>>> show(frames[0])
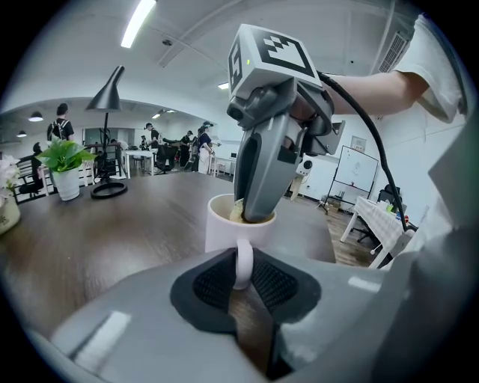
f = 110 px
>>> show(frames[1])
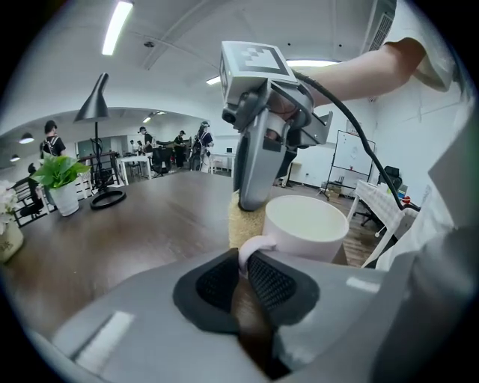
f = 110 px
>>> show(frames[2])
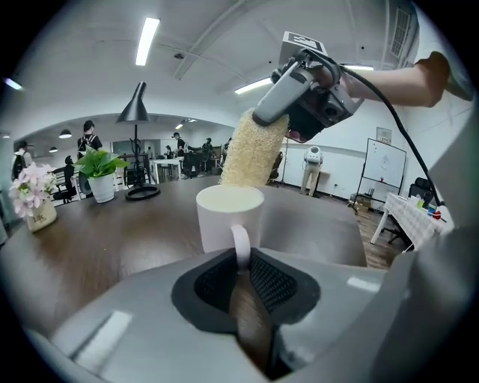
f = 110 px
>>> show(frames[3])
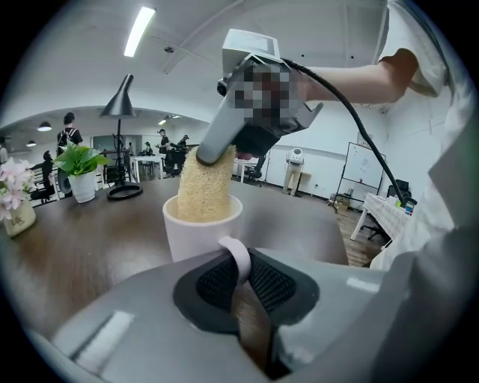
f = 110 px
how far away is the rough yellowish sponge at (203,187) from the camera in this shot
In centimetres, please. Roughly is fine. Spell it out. Twelve centimetres
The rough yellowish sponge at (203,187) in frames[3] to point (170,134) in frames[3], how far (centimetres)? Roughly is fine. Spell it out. Five hundred fifty-one centimetres
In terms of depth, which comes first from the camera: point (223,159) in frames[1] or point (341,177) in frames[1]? Point (341,177) in frames[1]
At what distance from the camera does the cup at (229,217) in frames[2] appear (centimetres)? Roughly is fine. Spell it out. Eleven centimetres
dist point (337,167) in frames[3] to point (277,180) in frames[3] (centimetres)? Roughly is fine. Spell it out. One hundred eighty-eight centimetres
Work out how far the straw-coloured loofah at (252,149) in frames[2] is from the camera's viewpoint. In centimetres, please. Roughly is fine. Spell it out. Eleven centimetres
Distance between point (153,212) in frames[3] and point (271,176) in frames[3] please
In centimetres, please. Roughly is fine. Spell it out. Three hundred seventy-nine centimetres
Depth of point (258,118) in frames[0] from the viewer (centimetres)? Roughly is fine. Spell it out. Ten centimetres
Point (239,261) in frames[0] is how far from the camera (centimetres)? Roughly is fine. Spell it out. Nine centimetres
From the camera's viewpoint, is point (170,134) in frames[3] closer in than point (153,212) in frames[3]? No
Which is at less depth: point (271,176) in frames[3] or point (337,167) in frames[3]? Point (337,167) in frames[3]
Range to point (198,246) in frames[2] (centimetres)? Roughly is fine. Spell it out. Seventeen centimetres
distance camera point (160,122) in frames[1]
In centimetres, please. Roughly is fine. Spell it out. Three hundred forty-three centimetres
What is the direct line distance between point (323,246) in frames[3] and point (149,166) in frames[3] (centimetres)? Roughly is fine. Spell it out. Four hundred eighty-five centimetres
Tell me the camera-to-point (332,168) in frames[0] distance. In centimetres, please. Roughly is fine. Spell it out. Two hundred sixty-nine centimetres
